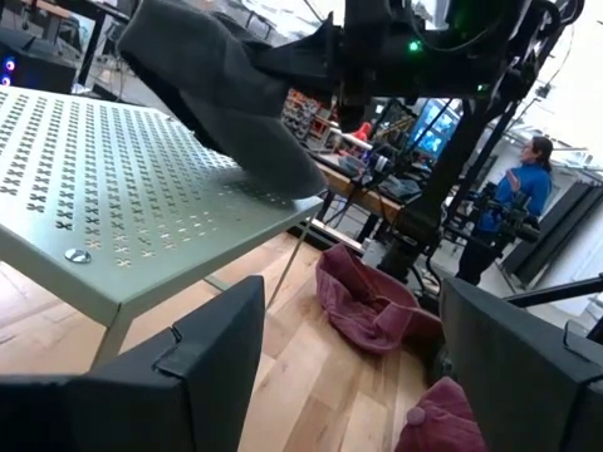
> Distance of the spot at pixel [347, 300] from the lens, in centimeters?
57.8 centimeters
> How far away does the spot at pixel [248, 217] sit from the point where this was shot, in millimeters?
258 millimeters
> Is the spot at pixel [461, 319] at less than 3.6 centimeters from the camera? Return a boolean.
false
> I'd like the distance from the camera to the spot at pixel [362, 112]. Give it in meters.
0.366 meters
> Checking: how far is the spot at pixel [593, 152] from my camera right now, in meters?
3.760 meters
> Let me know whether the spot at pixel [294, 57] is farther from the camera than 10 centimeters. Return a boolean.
true
